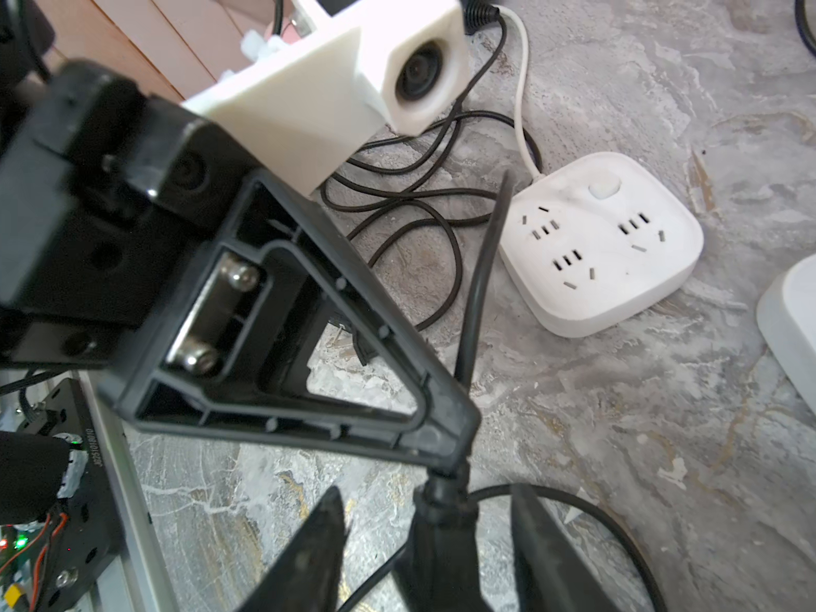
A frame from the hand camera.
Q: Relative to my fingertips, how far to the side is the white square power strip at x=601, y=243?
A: About 9.9 centimeters right.
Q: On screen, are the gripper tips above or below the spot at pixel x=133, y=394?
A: The gripper tips appear below the spot at pixel x=133, y=394 in the camera image.
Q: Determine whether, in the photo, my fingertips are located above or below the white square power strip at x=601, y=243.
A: The fingertips appear below the white square power strip at x=601, y=243 in the photo.
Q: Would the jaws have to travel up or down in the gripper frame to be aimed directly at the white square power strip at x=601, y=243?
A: The gripper should go up.
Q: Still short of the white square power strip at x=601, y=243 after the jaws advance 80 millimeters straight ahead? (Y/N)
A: Y
